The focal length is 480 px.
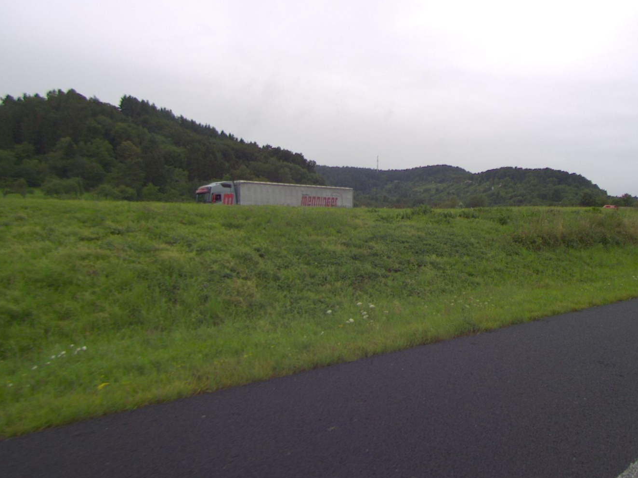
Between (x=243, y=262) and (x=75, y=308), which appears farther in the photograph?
(x=243, y=262)

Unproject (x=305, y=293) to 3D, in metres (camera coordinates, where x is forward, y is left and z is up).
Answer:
(9.59, 0.26, -1.04)

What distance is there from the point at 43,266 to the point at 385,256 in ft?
24.7

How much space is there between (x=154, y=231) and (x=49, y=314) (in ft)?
16.7

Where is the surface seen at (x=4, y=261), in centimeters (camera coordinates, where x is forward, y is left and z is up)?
(839, 520, -35)

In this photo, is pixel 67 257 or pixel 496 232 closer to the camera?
pixel 67 257

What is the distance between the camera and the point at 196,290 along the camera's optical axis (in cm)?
846

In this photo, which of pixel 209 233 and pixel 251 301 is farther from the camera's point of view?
pixel 209 233

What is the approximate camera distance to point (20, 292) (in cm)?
744

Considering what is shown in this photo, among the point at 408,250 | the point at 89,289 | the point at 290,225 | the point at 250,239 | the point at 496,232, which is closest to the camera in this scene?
the point at 89,289

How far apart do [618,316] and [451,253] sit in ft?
20.5

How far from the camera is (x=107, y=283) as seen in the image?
817 centimetres

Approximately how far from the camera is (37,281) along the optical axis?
26.1 feet

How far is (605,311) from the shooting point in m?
8.47

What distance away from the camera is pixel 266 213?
53.2 ft

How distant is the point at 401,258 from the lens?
12688mm

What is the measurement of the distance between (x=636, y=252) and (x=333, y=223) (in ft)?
48.1

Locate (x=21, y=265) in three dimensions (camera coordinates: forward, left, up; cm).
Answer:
(817, 480, -41)

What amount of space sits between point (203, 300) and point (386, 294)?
3.95 metres

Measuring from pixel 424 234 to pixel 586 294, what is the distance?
5.57 metres

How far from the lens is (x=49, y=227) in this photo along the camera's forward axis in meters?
11.4

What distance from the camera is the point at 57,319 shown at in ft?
23.4

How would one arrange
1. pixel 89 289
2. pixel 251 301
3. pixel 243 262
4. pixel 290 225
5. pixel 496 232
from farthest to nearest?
pixel 496 232
pixel 290 225
pixel 243 262
pixel 251 301
pixel 89 289
